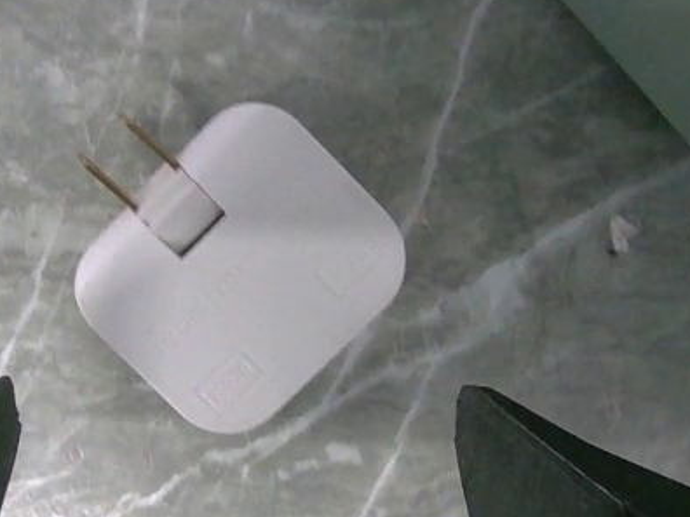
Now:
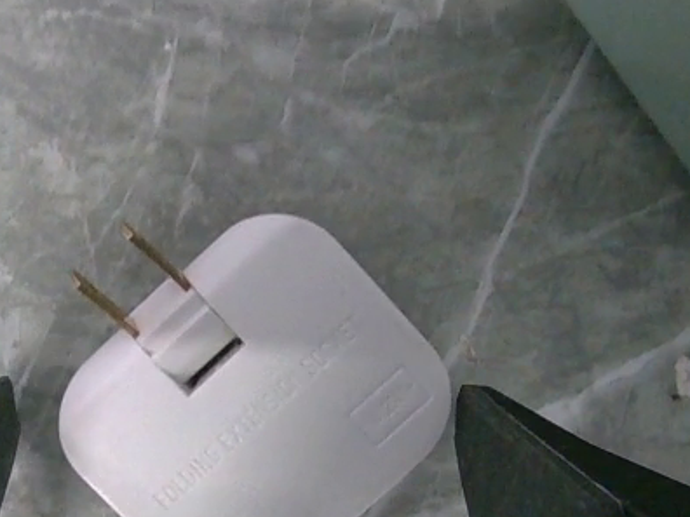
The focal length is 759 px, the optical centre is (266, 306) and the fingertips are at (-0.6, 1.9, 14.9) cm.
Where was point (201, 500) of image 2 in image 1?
[192, 348]
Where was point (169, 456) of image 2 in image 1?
[167, 313]
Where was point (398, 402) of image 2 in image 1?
[359, 262]
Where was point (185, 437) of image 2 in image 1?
[180, 296]
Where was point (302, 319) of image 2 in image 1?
[276, 195]
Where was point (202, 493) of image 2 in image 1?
[193, 342]
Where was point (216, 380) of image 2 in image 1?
[205, 247]
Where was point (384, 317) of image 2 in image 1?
[346, 192]
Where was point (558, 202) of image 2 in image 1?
[491, 83]
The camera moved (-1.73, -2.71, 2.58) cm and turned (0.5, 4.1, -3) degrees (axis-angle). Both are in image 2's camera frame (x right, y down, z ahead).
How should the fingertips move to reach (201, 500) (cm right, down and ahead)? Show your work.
Same point in image 1: (192, 348)
Lens distortion: small
Corrected for the turn = (192, 348) rotated by (-0.5, -4.1, 3) degrees = (134, 350)
Shift in y = 350 - 500 = -150 px
Pixels from centre = 350 - 306 = 44 px
Depth = (focal length · move down - pixels from centre · move ahead) / shift = (759 · (-2.71) - 44 · 2.58) / (-150) = (-2056.89 - 113.52) / (-150) = -2170.41 / (-150) = 14.5 cm
Right of the camera = (x - centre x) · depth / focal length = (201 - 266) · 14.5 / 759 = -1.2 cm
Down from the camera = (y - centre y) · depth / focal length = (500 - 306) · 14.5 / 759 = 3.7 cm
Offset = (right, down, depth) - fingertips = (-1.2, 3.7, 14.5) - (-0.6, 1.9, 14.9) = (-0.6, 1.8, -0.4) cm
Between the fingers? yes
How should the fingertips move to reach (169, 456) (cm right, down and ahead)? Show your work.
Same point in image 1: (167, 313)
Lens distortion: small
Corrected for the turn = (167, 313) rotated by (-0.5, -4.1, 3) degrees = (111, 313)
Shift in y = 313 - 456 = -143 px
Pixels from centre = 313 - 306 = 7 px
Depth = (focal length · move down - pixels from centre · move ahead) / shift = (759 · (-2.71) - 7 · 2.58) / (-143) = (-2056.89 - 18.06) / (-143) = -2074.95 / (-143) = 14.5 cm
Right of the camera = (x - centre x) · depth / focal length = (169 - 266) · 14.5 / 759 = -1.9 cm
Down from the camera = (y - centre y) · depth / focal length = (456 - 306) · 14.5 / 759 = 2.9 cm
Offset = (right, down, depth) - fingertips = (-1.9, 2.9, 14.5) - (-0.6, 1.9, 14.9) = (-1.3, 1.0, -0.4) cm
Between the fingers? yes
